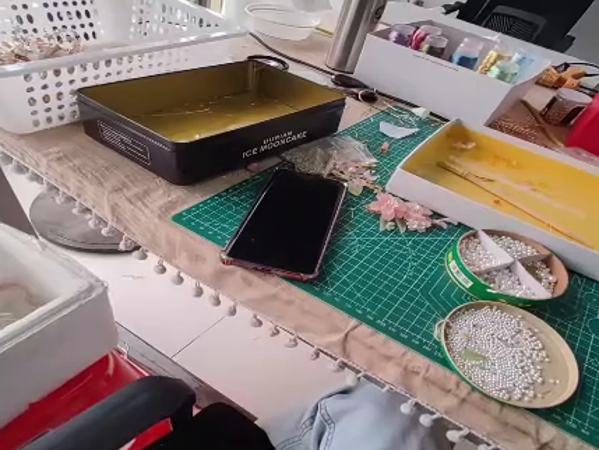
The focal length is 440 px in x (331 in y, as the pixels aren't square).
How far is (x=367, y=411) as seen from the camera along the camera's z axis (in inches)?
15.77

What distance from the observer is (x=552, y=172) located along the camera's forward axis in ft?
1.766

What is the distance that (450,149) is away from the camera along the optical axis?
1.833 feet

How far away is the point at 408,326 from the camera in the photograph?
33.0 centimetres

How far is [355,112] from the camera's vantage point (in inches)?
24.50

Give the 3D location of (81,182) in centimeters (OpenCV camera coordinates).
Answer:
(-20.1, -5.1, 41.6)

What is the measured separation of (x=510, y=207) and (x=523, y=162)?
122mm

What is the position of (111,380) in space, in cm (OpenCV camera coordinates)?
(-23.9, 26.2, 56.0)

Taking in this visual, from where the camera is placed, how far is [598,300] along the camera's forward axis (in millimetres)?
392

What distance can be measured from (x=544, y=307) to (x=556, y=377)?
0.279 feet

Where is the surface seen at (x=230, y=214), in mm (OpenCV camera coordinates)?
(-61, -12, 395)

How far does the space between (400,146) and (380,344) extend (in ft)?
1.141

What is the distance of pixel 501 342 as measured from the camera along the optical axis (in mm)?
329

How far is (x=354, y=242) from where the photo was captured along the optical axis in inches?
15.63

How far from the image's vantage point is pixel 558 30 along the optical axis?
175.4 centimetres
